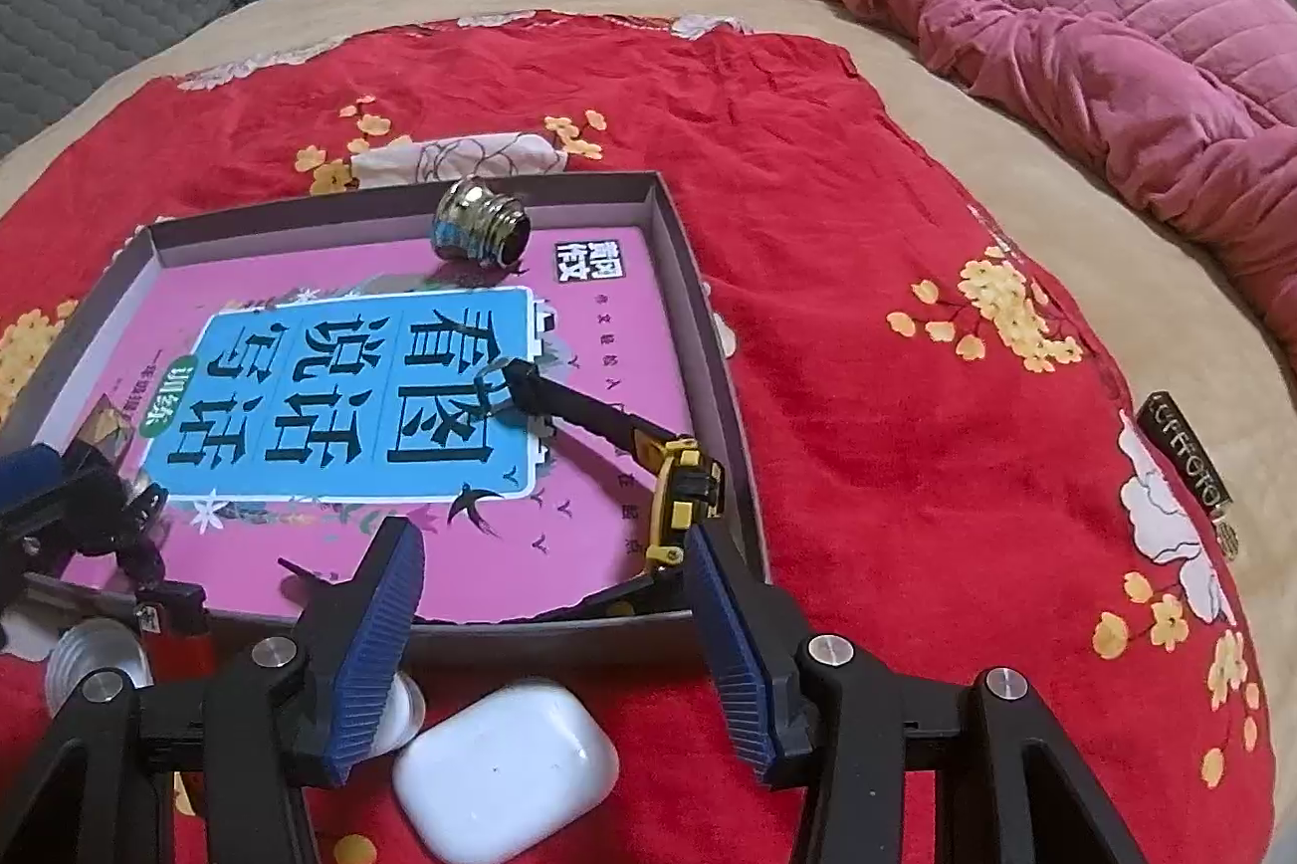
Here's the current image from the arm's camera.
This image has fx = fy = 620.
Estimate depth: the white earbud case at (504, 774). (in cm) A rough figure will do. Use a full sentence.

The z-distance from the camera to the white earbud case at (504, 774) is 13 centimetres.

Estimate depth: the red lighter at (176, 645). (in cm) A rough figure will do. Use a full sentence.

The z-distance from the camera to the red lighter at (176, 645) is 13 centimetres.

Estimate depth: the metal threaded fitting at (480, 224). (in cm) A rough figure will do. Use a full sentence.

The z-distance from the camera to the metal threaded fitting at (480, 224) is 26 centimetres.

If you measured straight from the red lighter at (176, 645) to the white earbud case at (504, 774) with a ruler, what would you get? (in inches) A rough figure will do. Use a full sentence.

The distance from the red lighter at (176, 645) to the white earbud case at (504, 774) is 4 inches.

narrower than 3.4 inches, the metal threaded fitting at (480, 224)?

yes

